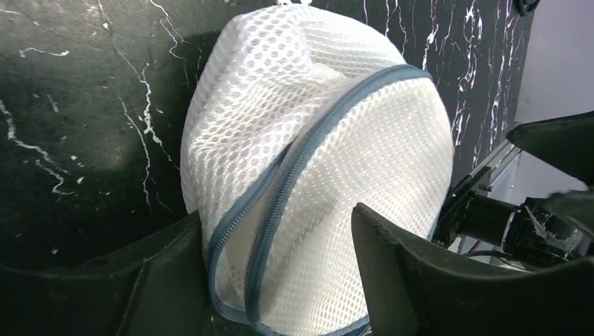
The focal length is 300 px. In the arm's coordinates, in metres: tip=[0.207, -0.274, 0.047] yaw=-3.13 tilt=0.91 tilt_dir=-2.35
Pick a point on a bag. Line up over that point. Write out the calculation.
Bag: at (314, 140)
Spot straight below the gripper: (286, 206)
Offset right in the image ≈ -0.010 m (measured parallel to the ground, though from here the point appears right of the landing spot)
Offset up in the image ≈ 0.038 m
Image right, in the arm's axes = (cos(yaw), sin(yaw)) = (cos(-3.13), sin(-3.13)) = (-1.000, -0.012)
Image up, in the arm's axes = (-sin(yaw), cos(yaw)) = (0.012, -1.000)
Move = offset right × image right + offset up × image up = -0.010 × (-1.000, -0.012) + 0.038 × (0.012, -1.000) = (0.010, -0.038) m
Goal = tip + move = (0.207, -0.274) + (0.010, -0.038) = (0.217, -0.312) m
Distance to move = √(0.010² + (-0.038)²) = 0.039 m
Lined up before moving (within 0.02 m)? 0.039 ≥ 0.02, so no
